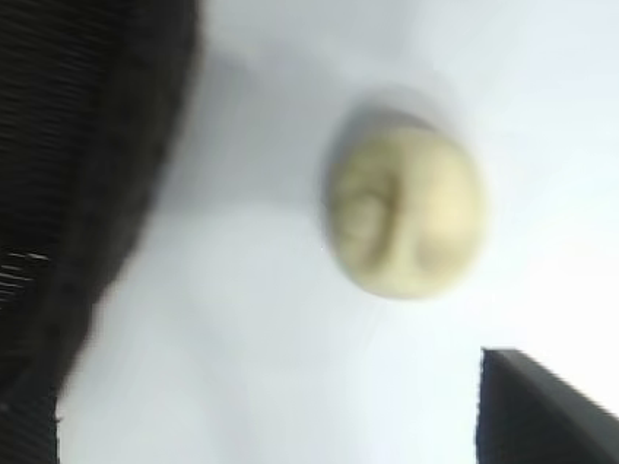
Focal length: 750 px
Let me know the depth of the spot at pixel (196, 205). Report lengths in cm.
29.1 cm
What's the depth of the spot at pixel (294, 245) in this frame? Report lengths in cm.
28.8 cm
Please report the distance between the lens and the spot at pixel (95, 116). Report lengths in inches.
11.2 in
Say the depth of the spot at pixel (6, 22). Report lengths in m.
0.285 m
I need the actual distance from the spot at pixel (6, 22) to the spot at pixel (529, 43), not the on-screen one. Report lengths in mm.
197 mm
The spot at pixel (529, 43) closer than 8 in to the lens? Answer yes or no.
no
